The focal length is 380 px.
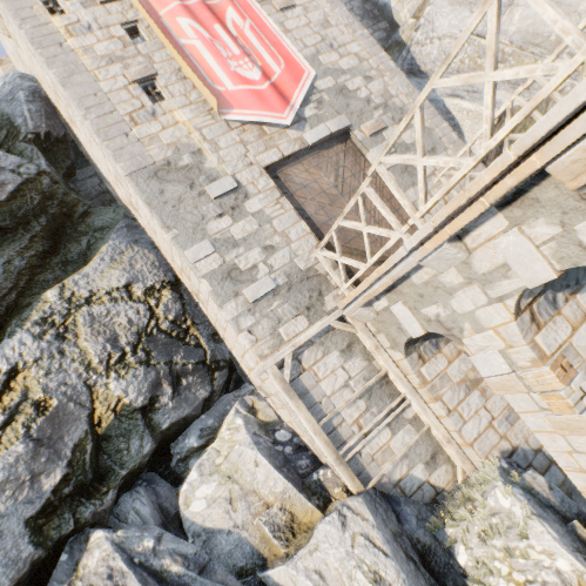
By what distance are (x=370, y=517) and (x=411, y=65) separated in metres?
15.7

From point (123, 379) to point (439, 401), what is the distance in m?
6.87

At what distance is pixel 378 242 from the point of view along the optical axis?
9.97 metres

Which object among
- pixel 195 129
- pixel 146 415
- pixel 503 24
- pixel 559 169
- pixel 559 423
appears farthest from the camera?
pixel 503 24

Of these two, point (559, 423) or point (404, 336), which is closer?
point (559, 423)

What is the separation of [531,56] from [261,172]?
10403mm

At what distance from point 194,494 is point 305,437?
257 centimetres

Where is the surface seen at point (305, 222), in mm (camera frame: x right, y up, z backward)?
(324, 1774, -9657)

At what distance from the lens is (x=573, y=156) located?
3567 millimetres

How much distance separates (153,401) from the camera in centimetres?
821

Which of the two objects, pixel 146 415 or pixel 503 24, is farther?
pixel 503 24

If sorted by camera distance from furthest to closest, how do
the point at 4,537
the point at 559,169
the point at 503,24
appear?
the point at 503,24, the point at 4,537, the point at 559,169

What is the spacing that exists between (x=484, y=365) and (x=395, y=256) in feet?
7.66

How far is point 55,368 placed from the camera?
7.58 meters

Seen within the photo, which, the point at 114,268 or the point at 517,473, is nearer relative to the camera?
the point at 517,473

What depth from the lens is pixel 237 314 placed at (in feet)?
26.9

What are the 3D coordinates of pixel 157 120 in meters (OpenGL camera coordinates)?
(-3.34, 4.25, -9.42)

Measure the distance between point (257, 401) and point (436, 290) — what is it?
533 cm

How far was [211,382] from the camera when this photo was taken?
909 centimetres

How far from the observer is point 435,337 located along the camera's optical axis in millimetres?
8427

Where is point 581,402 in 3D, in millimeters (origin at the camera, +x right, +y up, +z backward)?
(4000, -1523, -5208)

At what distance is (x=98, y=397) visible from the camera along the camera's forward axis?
7794mm

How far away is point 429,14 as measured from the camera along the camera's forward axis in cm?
1532
